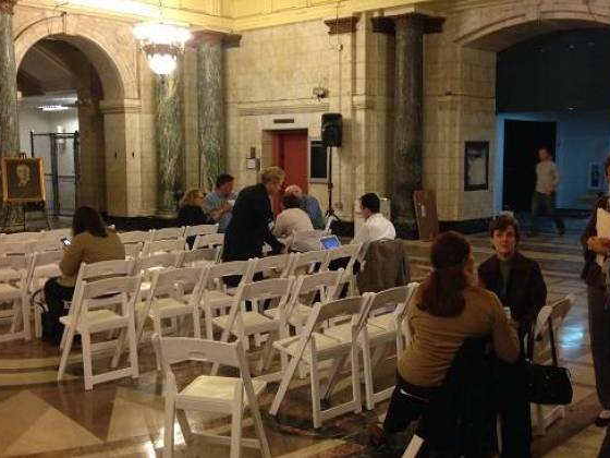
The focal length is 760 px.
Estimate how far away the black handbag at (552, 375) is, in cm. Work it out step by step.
Edges: (550, 319), (551, 405)
True size ≈ 38.2 cm
Size in the image = √((551 - 550)² + (405 - 319)²) = 86 px
Depth = focal length · true size / size in the image = 760 · 38.2 / 86 = 337.6 cm
